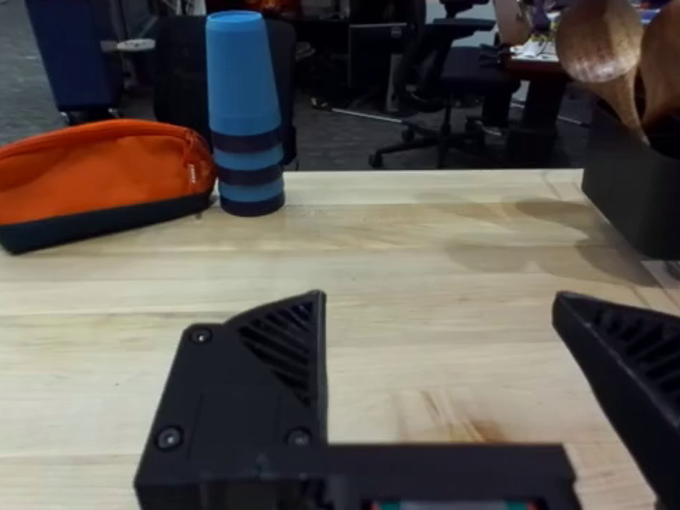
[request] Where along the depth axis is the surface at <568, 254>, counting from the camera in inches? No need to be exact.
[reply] 20 in
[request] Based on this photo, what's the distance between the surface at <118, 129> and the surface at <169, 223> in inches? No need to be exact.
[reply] 4 in
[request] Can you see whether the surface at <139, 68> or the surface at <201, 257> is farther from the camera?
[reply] the surface at <139, 68>
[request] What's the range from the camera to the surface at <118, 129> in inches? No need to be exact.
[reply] 21 in
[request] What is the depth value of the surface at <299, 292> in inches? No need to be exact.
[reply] 18 in
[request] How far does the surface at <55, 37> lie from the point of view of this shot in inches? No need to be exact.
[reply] 101 in
